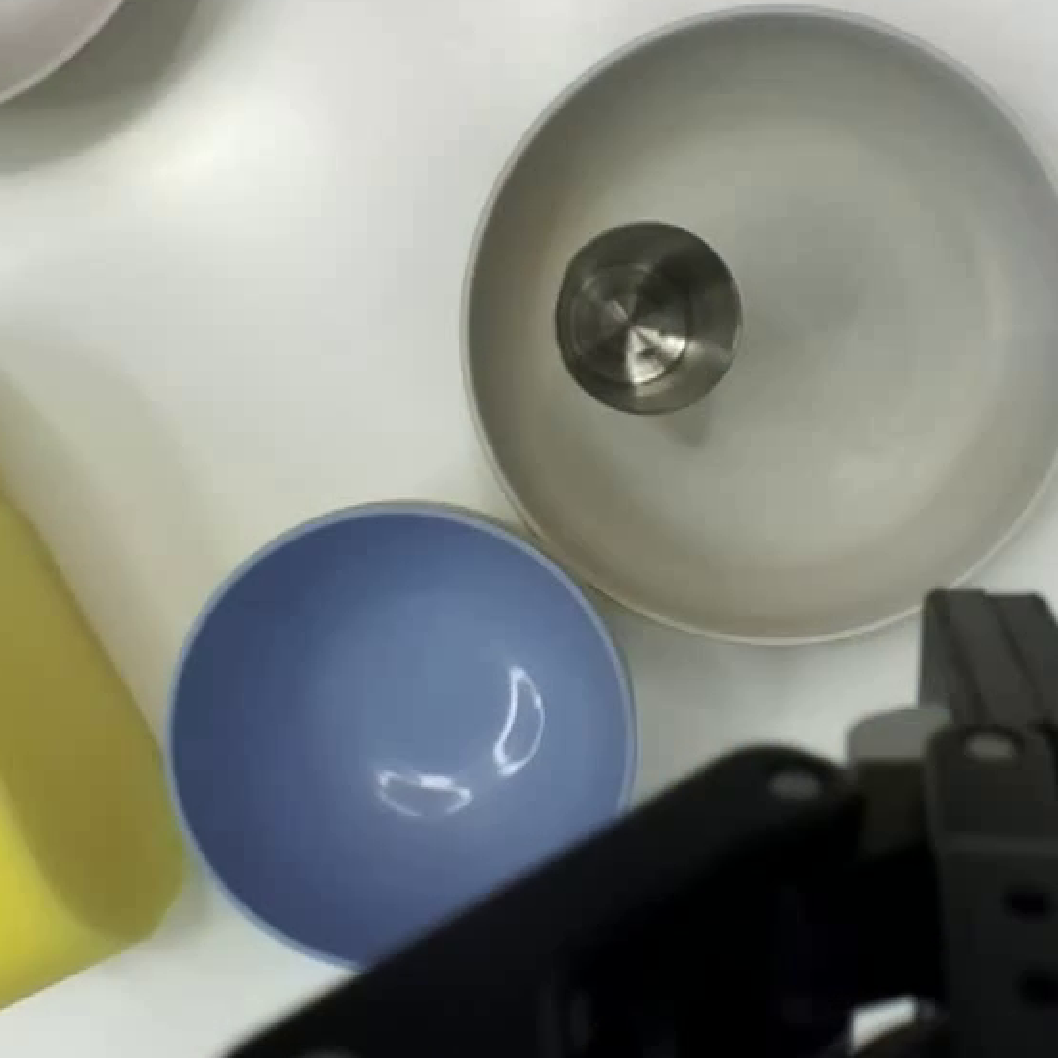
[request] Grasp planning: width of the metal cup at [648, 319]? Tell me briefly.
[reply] I'd put it at 6.0 centimetres.
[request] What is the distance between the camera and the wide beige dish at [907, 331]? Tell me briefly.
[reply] It's roughly 53.8 centimetres from the lens.
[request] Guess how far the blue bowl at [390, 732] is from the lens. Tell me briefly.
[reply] Close to 51.3 centimetres.
